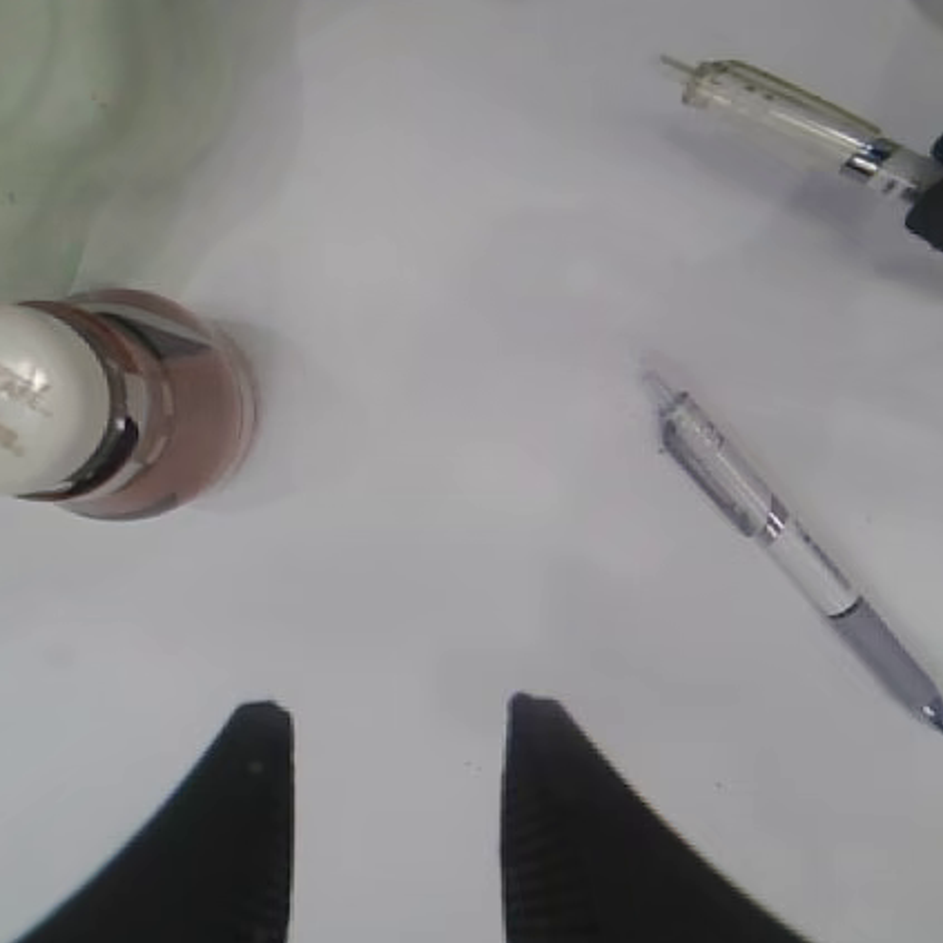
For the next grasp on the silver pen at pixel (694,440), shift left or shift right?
Right

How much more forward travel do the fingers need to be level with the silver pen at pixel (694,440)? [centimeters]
22.0 centimetres

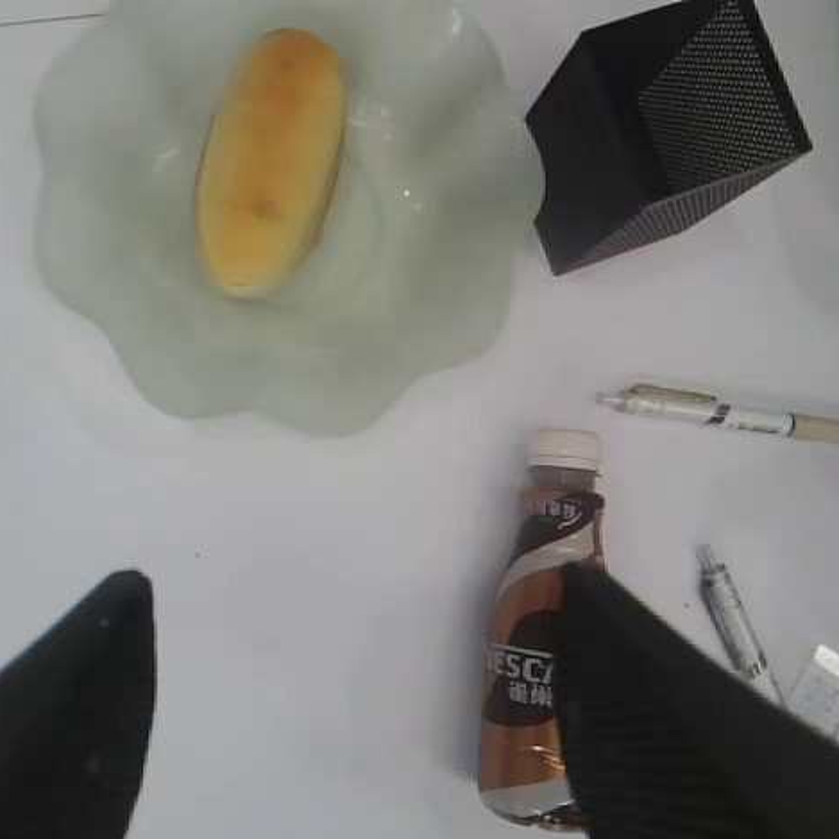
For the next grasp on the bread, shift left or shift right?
Left

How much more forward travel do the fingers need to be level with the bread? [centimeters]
26.8 centimetres

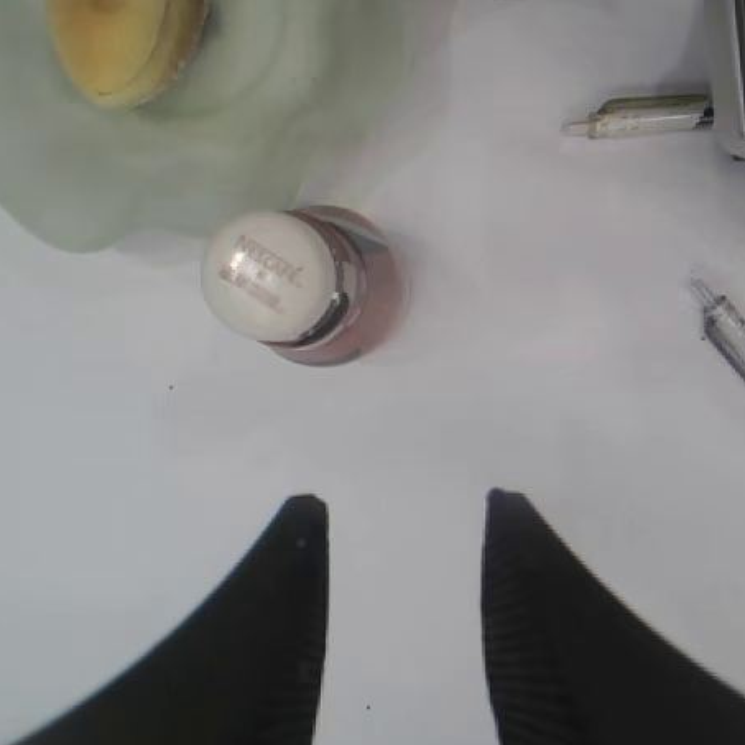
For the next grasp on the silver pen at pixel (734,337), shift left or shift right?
Right

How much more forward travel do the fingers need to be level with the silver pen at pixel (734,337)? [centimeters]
21.7 centimetres

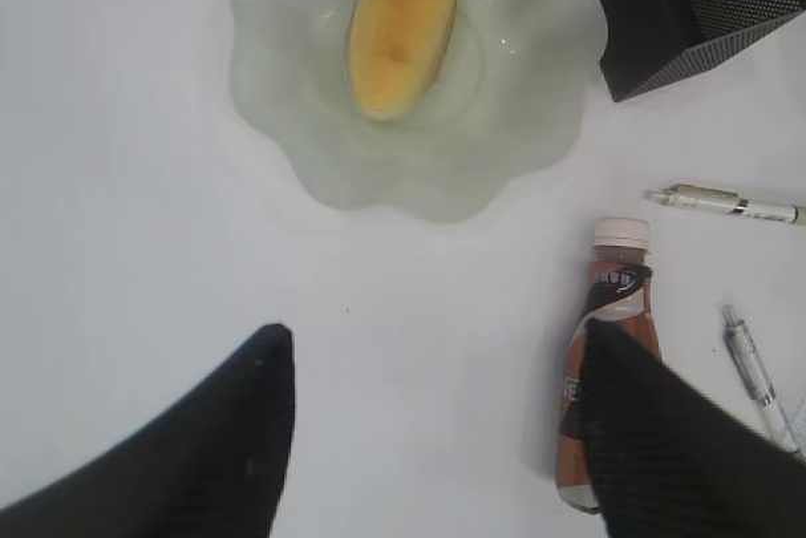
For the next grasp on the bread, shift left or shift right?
Left

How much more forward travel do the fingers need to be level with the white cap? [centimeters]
25.0 centimetres

